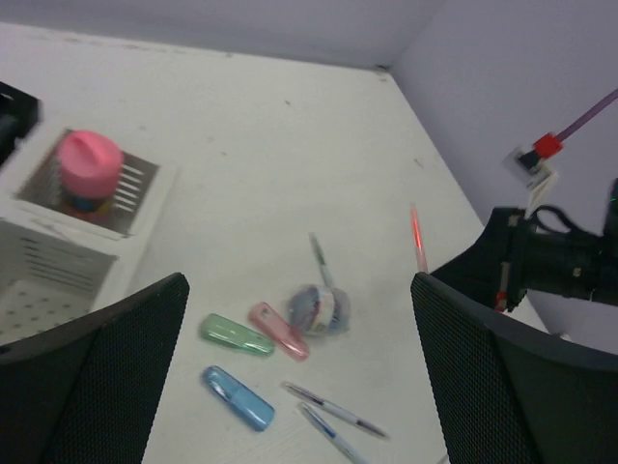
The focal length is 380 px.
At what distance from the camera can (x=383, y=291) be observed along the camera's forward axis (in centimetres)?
56.7

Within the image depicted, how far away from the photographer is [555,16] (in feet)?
2.237

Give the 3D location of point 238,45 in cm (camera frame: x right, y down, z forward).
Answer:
(-13.8, -33.7, 66.8)

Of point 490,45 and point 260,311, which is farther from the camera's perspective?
point 490,45

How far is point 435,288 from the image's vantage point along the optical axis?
12.3cm

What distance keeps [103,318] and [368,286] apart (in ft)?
1.572

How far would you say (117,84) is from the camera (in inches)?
19.37

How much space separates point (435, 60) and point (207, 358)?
816 mm

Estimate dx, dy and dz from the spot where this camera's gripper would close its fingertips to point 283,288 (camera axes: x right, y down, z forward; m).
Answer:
(-0.032, 0.044, 0.331)

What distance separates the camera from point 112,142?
0.284 metres

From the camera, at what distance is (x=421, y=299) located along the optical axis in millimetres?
138

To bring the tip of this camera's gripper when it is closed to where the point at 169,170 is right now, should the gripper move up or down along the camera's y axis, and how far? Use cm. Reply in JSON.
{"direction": "up", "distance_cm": 7.9}

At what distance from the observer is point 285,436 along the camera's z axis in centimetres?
39.5

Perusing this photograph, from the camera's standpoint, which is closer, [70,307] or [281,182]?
[70,307]

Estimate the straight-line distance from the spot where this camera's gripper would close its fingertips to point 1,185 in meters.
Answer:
0.233

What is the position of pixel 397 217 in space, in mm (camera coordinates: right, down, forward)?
(145, -30, 667)

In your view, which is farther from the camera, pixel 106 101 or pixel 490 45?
pixel 490 45

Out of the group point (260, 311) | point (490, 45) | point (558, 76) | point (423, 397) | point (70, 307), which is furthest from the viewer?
point (490, 45)

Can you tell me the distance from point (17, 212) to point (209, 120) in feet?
1.108

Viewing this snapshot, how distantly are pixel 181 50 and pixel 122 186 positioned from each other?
1.165 ft

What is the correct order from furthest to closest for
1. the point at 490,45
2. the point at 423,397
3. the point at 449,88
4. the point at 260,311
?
the point at 449,88 > the point at 490,45 > the point at 423,397 > the point at 260,311

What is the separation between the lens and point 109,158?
0.895 ft

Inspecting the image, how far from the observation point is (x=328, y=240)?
1.828ft

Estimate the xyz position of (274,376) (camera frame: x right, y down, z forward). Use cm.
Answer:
(-4.5, 15.8, 42.0)

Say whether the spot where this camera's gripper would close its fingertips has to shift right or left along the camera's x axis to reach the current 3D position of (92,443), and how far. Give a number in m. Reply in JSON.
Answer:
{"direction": "left", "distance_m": 0.044}

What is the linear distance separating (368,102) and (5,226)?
695 mm

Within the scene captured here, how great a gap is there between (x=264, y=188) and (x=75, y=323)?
0.454 m
